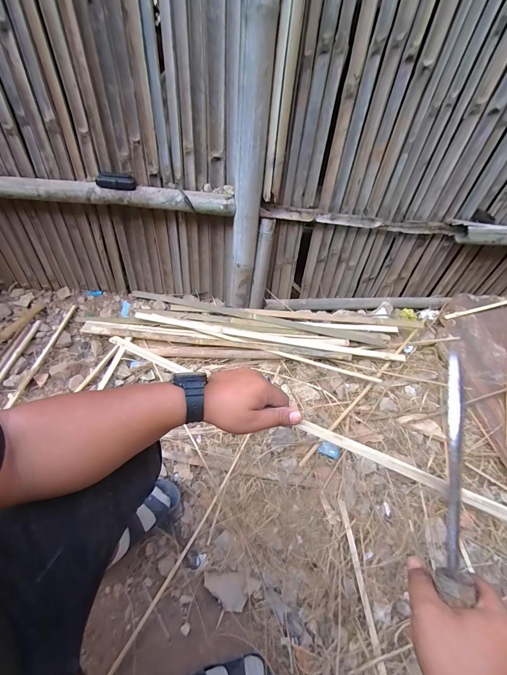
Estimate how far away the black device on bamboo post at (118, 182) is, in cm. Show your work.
Endpoints: (95, 180), (137, 183)
True span ≈ 12.4 cm
Span in pixels = √((137 − 95)² + (183 − 180)²) = 42 px
Focal length ≈ 300 px
Distance from the camera = focal length × true span / span in pixels = 300 × 12.4 / 42 = 88.6 cm
